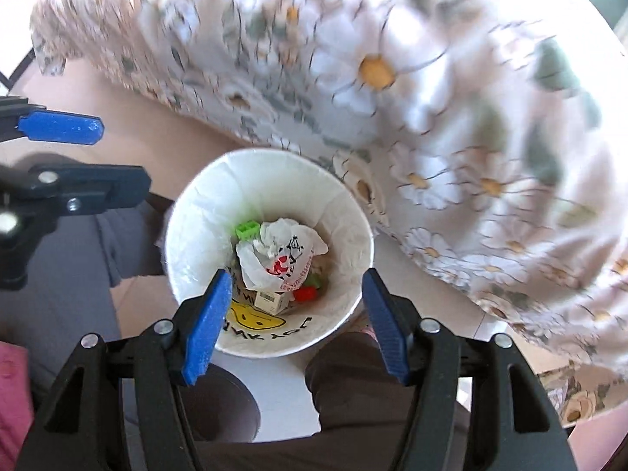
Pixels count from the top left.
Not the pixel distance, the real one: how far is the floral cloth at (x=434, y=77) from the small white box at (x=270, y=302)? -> ~0.419 m
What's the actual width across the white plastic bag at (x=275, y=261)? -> ~0.153 m
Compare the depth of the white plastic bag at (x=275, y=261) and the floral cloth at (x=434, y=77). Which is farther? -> the white plastic bag
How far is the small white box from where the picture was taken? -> ~0.441 m
